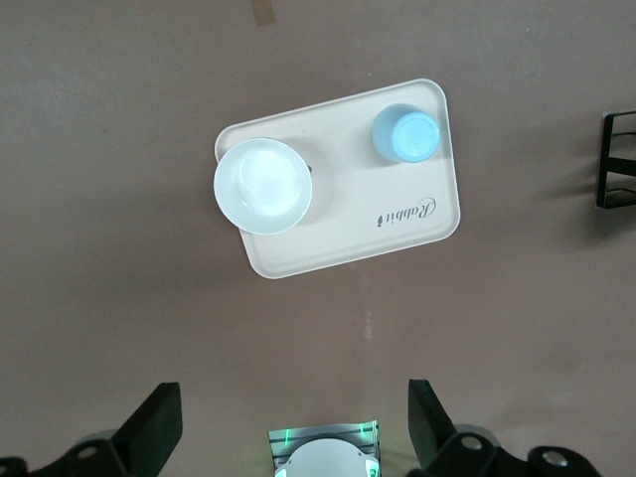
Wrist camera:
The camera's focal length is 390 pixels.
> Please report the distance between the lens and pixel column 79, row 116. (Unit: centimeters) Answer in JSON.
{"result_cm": 49}
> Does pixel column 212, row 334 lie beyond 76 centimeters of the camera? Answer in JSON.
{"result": false}
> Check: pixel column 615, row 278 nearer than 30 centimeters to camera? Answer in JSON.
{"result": false}
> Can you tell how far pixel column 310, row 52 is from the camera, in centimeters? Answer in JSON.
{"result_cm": 48}
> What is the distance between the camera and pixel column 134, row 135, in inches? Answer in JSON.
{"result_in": 20}
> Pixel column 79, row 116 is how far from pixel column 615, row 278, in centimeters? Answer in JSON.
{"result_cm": 81}
